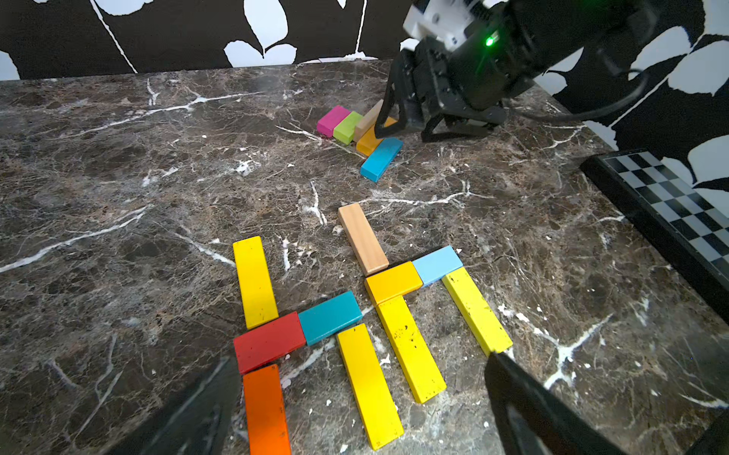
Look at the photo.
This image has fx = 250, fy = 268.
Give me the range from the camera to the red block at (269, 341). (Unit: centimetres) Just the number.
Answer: 23.6
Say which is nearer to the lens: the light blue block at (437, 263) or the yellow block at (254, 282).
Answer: yellow block
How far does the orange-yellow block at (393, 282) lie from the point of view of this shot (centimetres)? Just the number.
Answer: 28.6
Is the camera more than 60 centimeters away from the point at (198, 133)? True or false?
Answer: false
